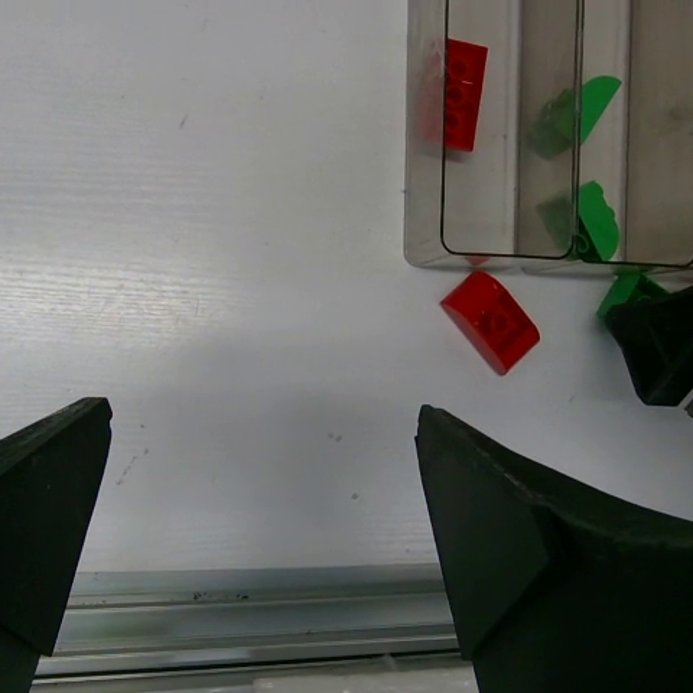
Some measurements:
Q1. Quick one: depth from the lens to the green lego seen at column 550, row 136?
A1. Approximately 35.2 cm

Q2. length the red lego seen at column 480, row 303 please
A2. Approximately 5.8 cm

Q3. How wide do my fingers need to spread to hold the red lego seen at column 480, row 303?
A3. Approximately 3.6 cm

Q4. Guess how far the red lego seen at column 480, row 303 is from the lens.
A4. Approximately 34.5 cm

